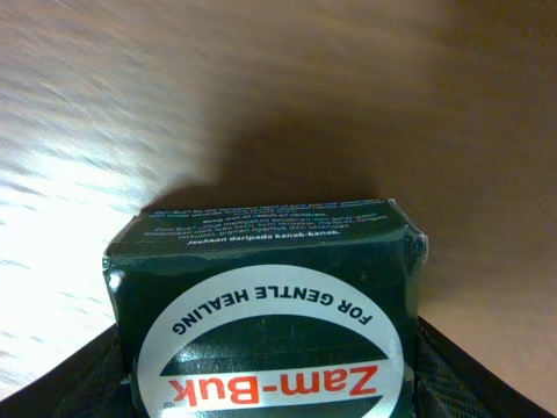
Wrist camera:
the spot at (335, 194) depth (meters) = 0.097
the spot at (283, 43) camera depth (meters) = 0.086
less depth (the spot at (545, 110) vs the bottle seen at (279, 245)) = not in view
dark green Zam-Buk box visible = true
